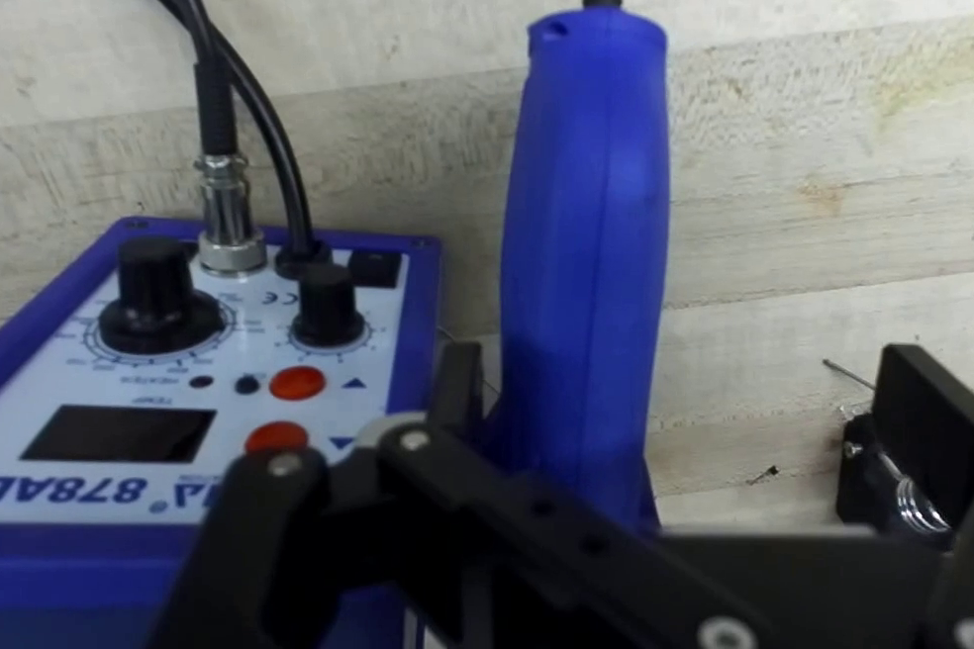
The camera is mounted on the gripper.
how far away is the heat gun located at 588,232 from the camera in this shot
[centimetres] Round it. about 15 centimetres
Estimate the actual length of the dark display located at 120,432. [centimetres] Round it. about 3 centimetres
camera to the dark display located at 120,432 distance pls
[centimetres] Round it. about 15 centimetres
